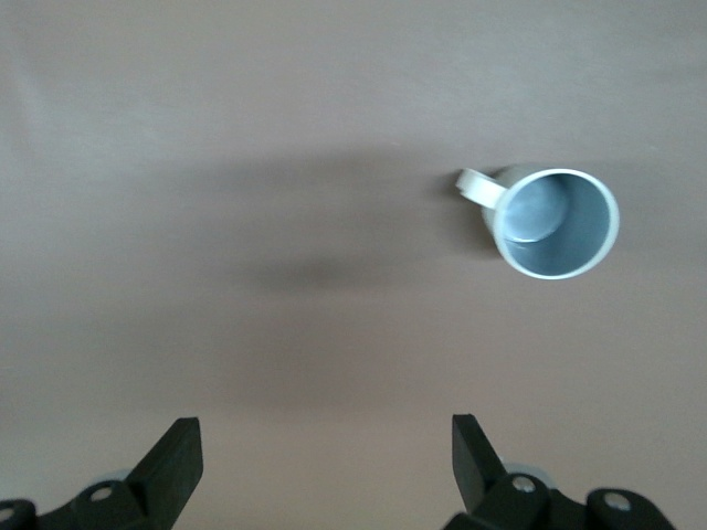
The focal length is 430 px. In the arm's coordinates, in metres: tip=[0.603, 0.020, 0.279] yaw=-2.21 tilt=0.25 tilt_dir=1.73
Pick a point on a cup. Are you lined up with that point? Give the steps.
Cup: pixel (550, 218)
Where the gripper would land: (390, 247)
Gap right in the image ≈ 0.145 m
Gap up in the image ≈ 0.033 m
Image right, in the arm's axes = (cos(yaw), sin(yaw)) = (cos(-2.21), sin(-2.21)) = (-0.597, -0.803)
Image up, in the arm's axes = (-sin(yaw), cos(yaw)) = (0.803, -0.597)
Move = gap right × image right + gap up × image up = 0.145 × (-0.597, -0.803) + 0.033 × (0.803, -0.597) = (-0.060, -0.136) m
New position = tip + move = (0.603, 0.020) + (-0.060, -0.136) = (0.543, -0.116) m
Length of the move = √((-0.060)² + (-0.136)²) = 0.149 m
Lined up (within 0.02 m)? 0.149 ≥ 0.02, so no
